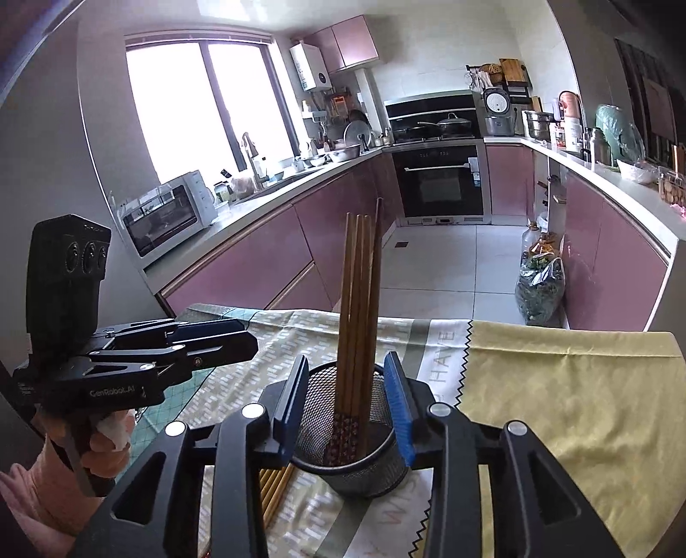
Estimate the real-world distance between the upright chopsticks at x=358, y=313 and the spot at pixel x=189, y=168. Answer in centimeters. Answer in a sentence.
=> I get 165.6 cm.
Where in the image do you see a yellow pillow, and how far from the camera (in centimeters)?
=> No yellow pillow in view, so I can't say.
